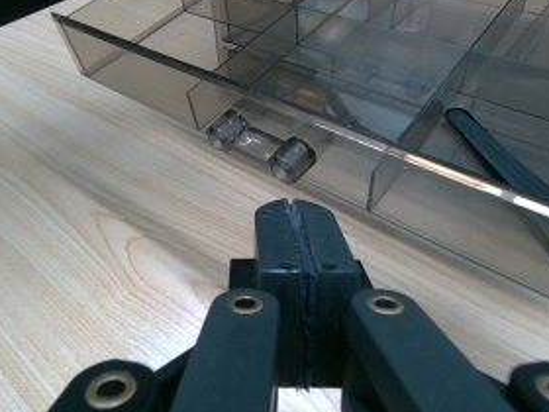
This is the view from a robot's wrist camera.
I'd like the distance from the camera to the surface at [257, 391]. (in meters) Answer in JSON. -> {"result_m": 0.052}
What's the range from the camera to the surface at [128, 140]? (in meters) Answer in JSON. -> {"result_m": 0.260}
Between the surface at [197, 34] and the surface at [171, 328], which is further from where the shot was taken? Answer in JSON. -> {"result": "surface at [197, 34]"}
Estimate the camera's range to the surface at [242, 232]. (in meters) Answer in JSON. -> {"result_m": 0.207}
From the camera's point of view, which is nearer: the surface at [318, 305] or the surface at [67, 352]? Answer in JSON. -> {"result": "surface at [318, 305]"}
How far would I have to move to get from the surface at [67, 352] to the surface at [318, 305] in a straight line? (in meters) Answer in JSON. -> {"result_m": 0.134}
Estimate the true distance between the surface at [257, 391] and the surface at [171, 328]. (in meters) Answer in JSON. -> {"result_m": 0.130}
